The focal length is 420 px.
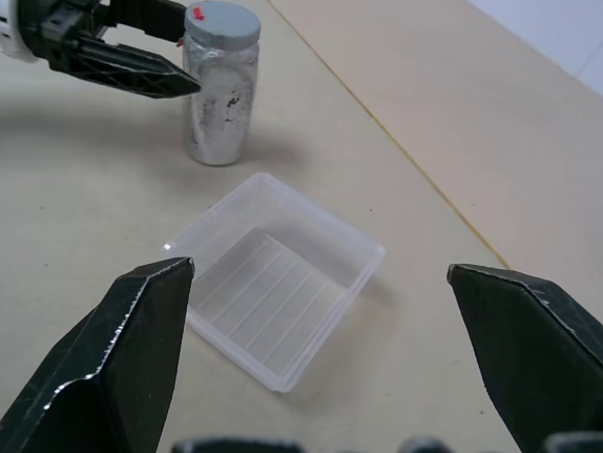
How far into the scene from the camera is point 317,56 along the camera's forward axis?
0.48m

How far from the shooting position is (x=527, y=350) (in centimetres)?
7.4

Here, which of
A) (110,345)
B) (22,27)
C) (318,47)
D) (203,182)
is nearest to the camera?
(110,345)

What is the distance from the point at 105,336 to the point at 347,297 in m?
0.23

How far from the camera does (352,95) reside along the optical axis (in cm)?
45.6

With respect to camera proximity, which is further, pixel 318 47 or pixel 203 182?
pixel 318 47

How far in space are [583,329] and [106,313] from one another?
7.7 centimetres

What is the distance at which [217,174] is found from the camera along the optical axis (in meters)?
0.33

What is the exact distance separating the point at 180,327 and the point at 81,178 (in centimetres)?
25.2

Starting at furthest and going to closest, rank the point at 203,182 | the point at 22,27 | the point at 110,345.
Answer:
the point at 203,182 → the point at 22,27 → the point at 110,345

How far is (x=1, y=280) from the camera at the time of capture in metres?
0.23

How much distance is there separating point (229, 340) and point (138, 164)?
0.538 feet

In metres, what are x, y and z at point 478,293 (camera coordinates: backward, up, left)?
(-0.092, -0.015, -0.039)

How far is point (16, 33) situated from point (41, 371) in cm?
25.3

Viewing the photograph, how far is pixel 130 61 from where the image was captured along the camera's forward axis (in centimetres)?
23.6

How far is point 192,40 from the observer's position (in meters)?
0.26

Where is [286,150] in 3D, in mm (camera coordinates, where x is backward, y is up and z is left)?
(-361, 65, 13)

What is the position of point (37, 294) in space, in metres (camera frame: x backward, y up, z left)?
(-0.234, -0.040, 0.154)

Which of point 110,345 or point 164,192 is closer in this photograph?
point 110,345

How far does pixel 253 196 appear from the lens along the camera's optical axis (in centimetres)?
30.6

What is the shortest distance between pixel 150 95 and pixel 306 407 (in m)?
0.21

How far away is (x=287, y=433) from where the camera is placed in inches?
8.44

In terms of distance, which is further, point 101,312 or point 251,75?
point 251,75
